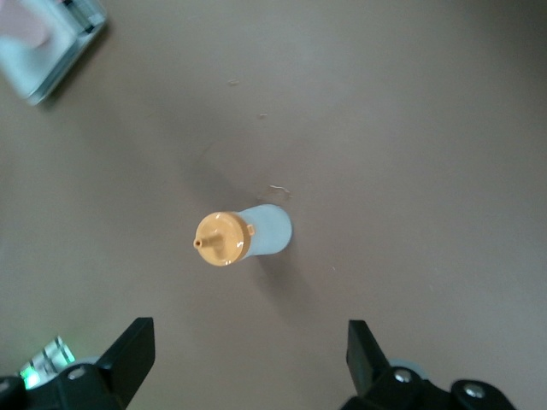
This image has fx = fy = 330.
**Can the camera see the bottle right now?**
yes

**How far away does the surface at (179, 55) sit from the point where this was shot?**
51.8 centimetres

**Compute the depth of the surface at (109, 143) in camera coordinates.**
55.8 centimetres

